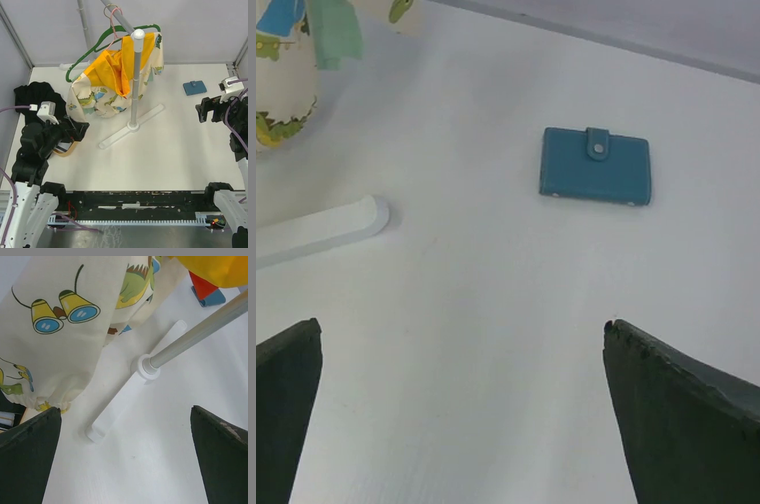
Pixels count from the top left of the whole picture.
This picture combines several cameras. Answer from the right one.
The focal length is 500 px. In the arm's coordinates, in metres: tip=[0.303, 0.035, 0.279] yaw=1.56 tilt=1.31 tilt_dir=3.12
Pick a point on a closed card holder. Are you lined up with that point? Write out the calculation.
Closed card holder: at (596, 165)
Spot straight below the gripper: (453, 432)
Error right in the picture ≈ 0.134 m
Error up in the picture ≈ 0.243 m
Picture right, in the arm's axes = (cos(yaw), sin(yaw)) = (cos(1.56), sin(1.56)) = (0.011, 1.000)
Picture up, in the arm's axes = (-sin(yaw), cos(yaw)) = (-1.000, 0.011)
Move = error right · picture right + error up · picture up = 0.134 · (0.011, 1.000) + 0.243 · (-1.000, 0.011) = (-0.242, 0.137) m
Target = tip + move = (0.303, 0.035) + (-0.242, 0.137) = (0.061, 0.172) m
Distance to move = √((-0.242)² + 0.137²) = 0.278 m
Lined up (within 0.02 m)? 0.278 ≥ 0.02, so no
